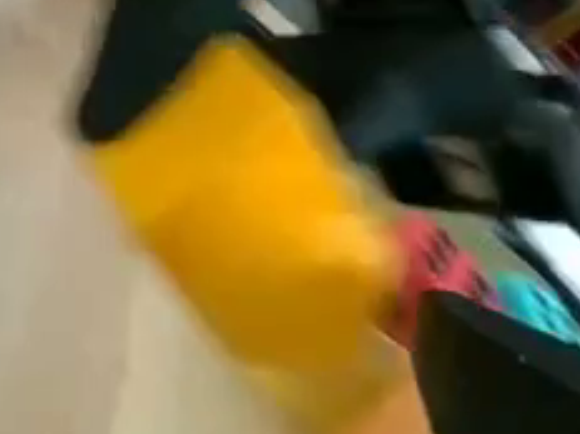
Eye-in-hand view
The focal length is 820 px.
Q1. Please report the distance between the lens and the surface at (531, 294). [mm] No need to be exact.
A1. About 495mm

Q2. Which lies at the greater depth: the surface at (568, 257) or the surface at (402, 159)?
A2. The surface at (568, 257)

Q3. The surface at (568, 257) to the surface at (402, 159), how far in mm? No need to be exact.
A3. About 1973mm

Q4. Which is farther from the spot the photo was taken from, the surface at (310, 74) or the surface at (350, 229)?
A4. The surface at (310, 74)

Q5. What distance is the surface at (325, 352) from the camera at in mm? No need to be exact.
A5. About 124mm

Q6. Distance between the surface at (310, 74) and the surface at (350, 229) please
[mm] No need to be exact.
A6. About 72mm

